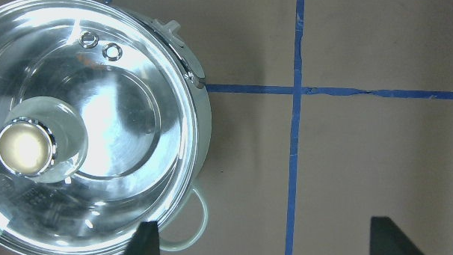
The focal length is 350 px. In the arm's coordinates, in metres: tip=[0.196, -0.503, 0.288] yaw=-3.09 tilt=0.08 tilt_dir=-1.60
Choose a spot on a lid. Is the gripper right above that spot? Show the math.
Lid: at (120, 72)
Going straight down, the gripper lands at: (245, 143)
Offset right in the image ≈ -0.143 m
Offset up in the image ≈ 0.090 m
Image right, in the arm's axes = (cos(yaw), sin(yaw)) = (cos(-3.09), sin(-3.09)) = (-0.999, -0.052)
Image up, in the arm's axes = (-sin(yaw), cos(yaw)) = (0.052, -0.999)
Move = offset right · image right + offset up · image up = -0.143 · (-0.999, -0.052) + 0.090 · (0.052, -0.999) = (0.148, -0.082) m
Goal = tip + move = (0.196, -0.503) + (0.148, -0.082) = (0.344, -0.585) m
Length of the move = √(0.148² + (-0.082)²) = 0.169 m
Lined up (within 0.02 m)? 0.169 ≥ 0.02, so no
